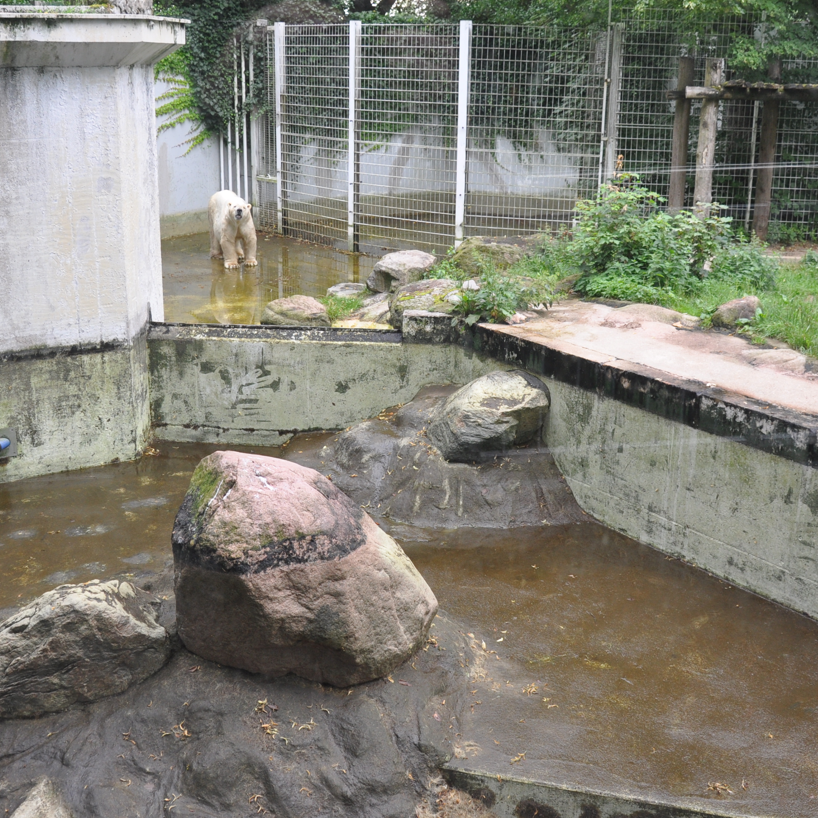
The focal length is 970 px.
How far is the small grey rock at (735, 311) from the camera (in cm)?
693.8
